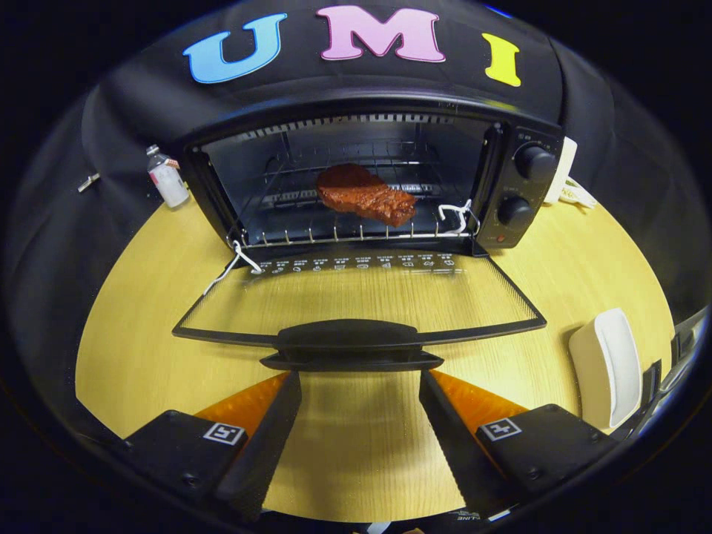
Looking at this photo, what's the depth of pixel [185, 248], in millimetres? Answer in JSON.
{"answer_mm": 338}
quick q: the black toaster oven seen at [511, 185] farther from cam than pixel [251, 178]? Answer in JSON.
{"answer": false}
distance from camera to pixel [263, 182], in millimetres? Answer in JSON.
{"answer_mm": 290}
